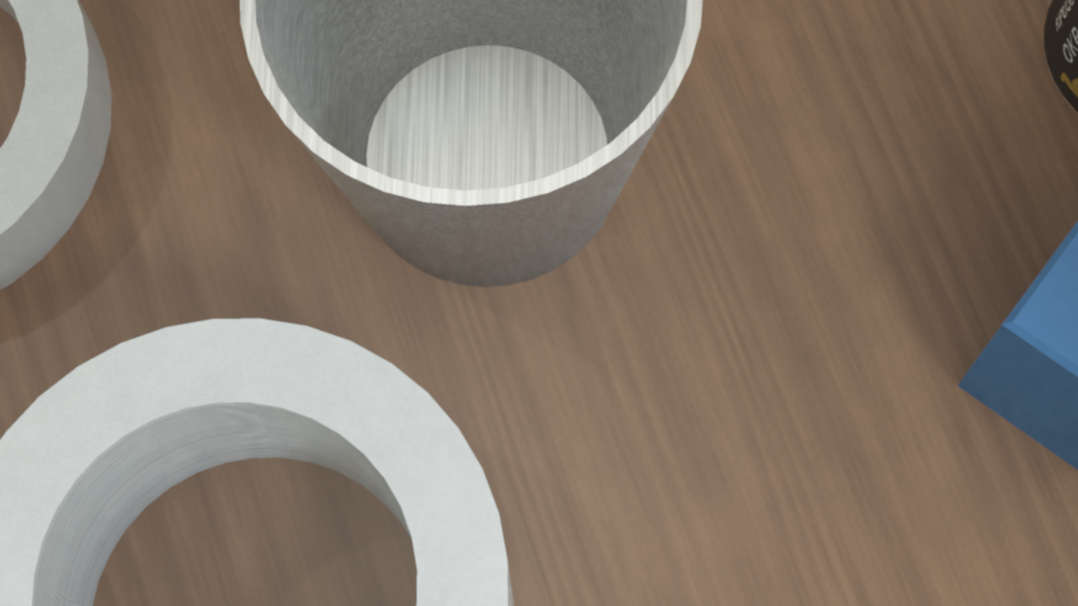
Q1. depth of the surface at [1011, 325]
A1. 15.4 in

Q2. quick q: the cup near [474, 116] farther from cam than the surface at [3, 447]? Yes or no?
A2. Yes

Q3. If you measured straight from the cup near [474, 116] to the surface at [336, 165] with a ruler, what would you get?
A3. 3.9 in

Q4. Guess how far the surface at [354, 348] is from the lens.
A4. 15.4 in

